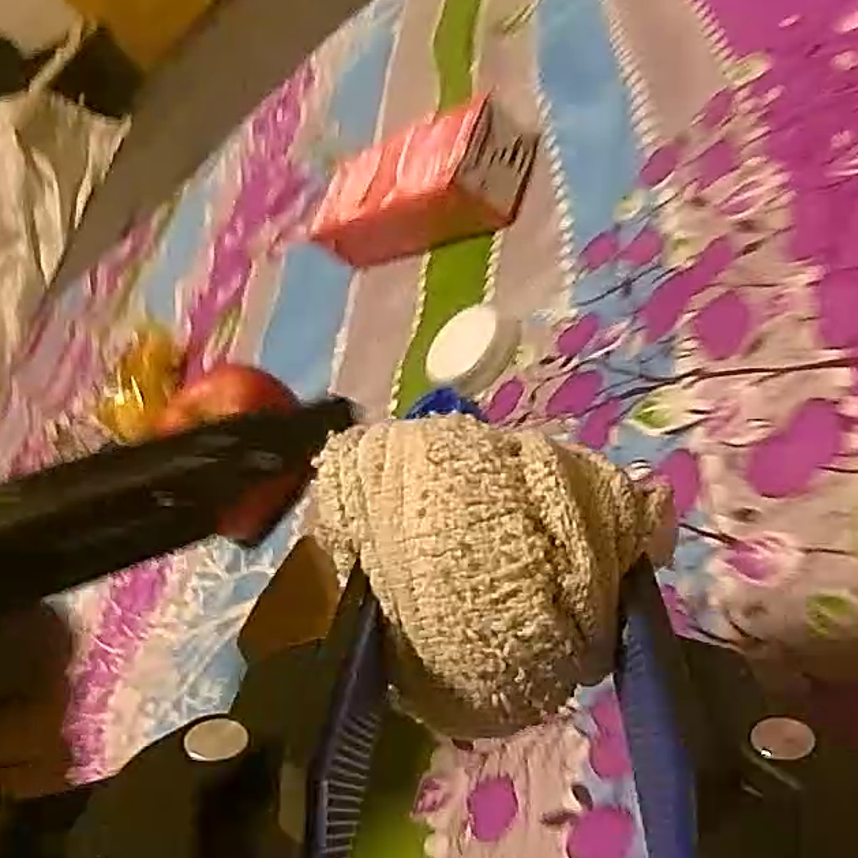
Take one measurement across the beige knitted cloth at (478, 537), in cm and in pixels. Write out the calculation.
True size ≈ 4.4 cm
Edge pixels: (402, 707), (526, 432)
Apparent size = √((526 − 402)² + (707 − 432)²) = 302 px
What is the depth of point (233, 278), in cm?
58.8
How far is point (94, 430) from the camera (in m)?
0.634
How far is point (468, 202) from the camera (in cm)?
35.4
